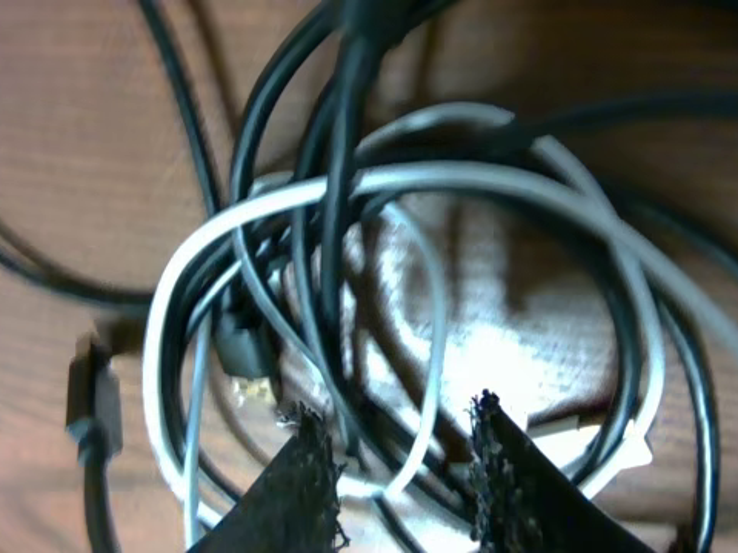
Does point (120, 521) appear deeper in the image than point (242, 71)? Yes.
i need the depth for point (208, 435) Approx. 6.2 inches.
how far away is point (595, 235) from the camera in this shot Approx. 3.9 inches.
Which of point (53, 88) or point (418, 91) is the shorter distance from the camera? Point (418, 91).
